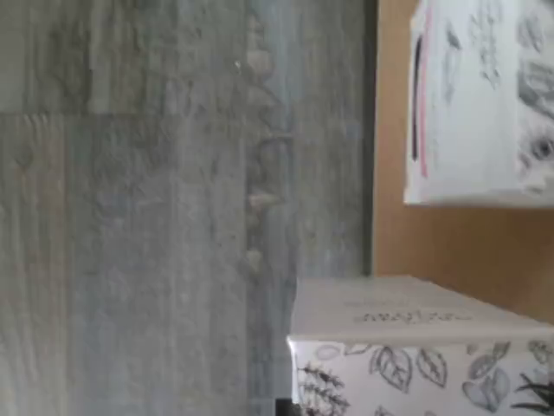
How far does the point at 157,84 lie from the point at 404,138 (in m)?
0.202

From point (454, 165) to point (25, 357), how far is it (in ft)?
1.204

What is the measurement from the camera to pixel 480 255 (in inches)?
13.56

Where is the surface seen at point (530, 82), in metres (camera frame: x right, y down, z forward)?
(0.076, -0.041, 0.162)

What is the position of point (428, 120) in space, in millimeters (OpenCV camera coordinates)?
(75, -51, 274)

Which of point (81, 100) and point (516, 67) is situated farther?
point (81, 100)

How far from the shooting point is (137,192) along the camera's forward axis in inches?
16.46

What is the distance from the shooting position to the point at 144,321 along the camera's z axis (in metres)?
0.419

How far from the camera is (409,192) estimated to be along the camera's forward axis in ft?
1.087

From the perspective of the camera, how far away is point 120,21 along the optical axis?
0.417 meters

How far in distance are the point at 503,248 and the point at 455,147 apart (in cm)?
14.4

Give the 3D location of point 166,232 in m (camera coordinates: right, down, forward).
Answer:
(-0.095, 0.012, 0.418)

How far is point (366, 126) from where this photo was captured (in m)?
0.416

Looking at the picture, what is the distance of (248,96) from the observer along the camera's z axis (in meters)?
0.417

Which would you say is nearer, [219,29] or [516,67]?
[516,67]

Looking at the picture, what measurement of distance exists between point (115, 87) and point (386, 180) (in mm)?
228

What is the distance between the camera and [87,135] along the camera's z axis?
0.418 m

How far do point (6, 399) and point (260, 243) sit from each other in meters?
0.240

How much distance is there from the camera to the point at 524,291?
1.127 ft

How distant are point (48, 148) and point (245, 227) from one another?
0.168 meters

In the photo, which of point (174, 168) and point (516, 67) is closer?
point (516, 67)
